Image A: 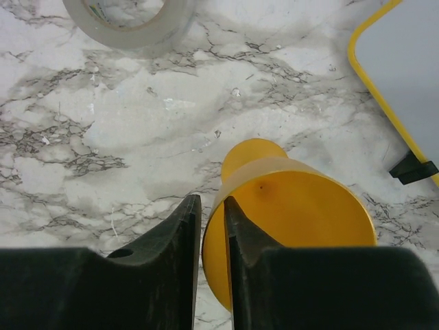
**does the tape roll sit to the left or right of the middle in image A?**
left

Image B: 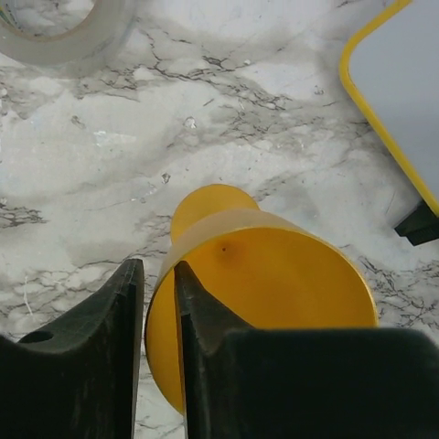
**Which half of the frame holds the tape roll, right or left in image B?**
left

